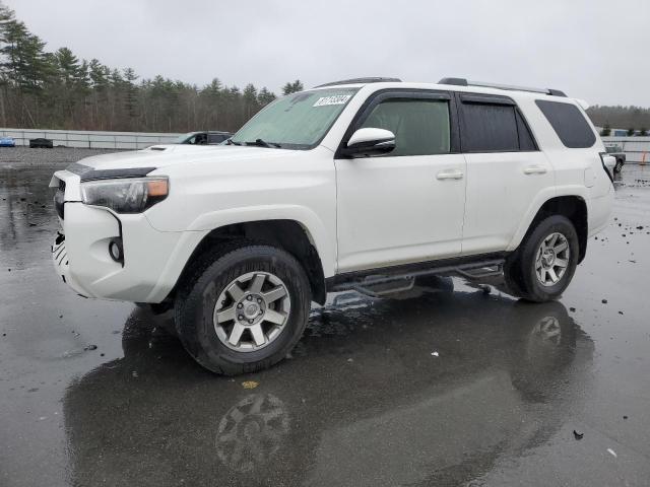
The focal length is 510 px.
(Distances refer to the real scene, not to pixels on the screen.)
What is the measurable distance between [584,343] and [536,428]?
1.62m

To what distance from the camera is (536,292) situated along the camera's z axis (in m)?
5.08

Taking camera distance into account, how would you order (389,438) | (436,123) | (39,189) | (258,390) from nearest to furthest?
(389,438)
(258,390)
(436,123)
(39,189)

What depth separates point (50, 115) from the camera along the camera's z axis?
71.3 m

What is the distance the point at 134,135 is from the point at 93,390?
45.5 m

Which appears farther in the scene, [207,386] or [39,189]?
[39,189]

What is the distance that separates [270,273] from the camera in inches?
136

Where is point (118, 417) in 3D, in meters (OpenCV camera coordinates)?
(-1.20, 1.01, 2.96)

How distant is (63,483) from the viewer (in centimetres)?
237

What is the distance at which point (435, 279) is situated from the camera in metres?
6.12

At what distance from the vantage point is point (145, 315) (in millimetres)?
4594

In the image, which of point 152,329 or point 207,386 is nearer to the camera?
point 207,386

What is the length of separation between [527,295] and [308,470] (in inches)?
135

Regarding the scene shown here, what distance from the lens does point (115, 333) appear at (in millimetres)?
4176

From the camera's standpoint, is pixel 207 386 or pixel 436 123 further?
pixel 436 123

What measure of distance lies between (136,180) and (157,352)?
147 centimetres

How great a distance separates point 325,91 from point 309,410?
259 centimetres

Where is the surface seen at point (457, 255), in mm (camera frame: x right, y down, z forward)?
(1153, 102, 4434)

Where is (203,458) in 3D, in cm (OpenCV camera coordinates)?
(-62, 109, 259)

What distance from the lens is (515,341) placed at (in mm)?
4238

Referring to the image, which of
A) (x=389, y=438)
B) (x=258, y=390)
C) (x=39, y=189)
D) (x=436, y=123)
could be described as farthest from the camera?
(x=39, y=189)

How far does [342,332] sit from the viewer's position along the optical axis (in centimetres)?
438

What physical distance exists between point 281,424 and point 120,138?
46305mm
